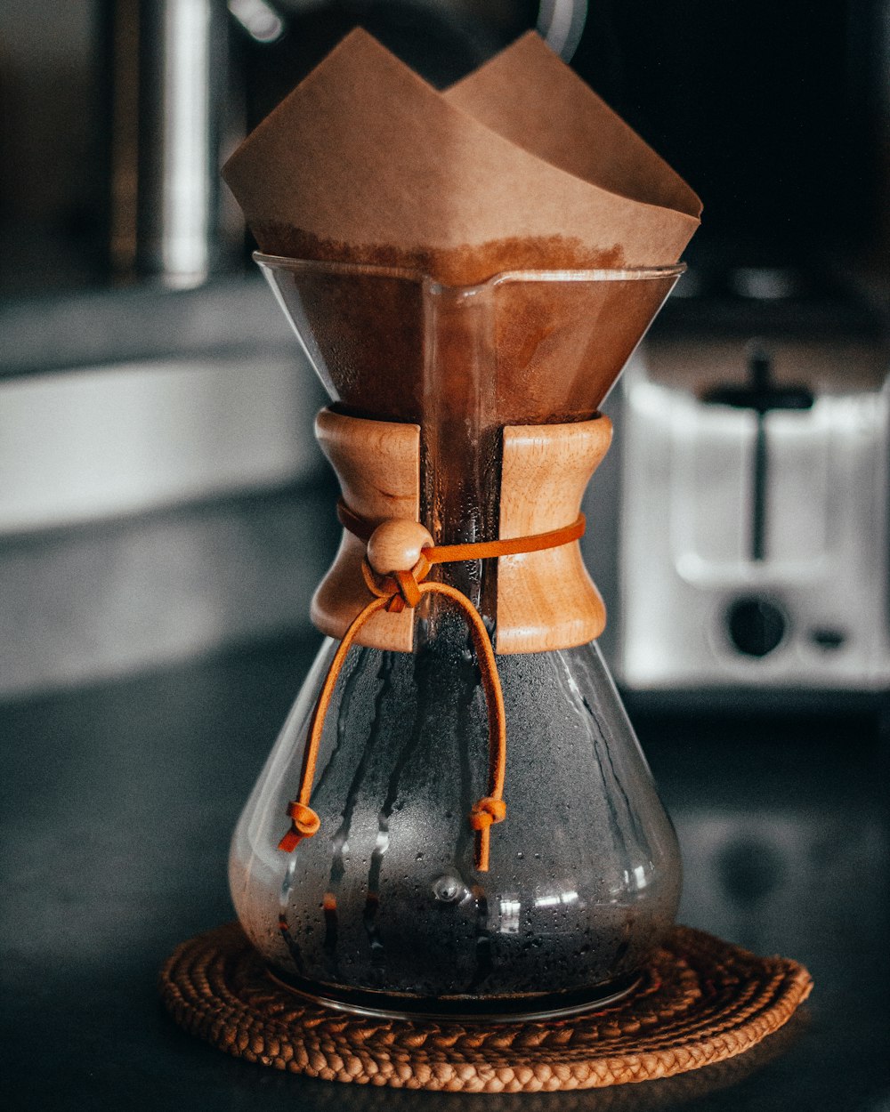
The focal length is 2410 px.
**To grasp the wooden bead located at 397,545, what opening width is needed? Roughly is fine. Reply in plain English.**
Maybe 2 centimetres.

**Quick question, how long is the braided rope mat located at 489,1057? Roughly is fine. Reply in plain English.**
around 18 centimetres

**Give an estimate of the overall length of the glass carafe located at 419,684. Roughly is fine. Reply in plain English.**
Maybe 21 centimetres.

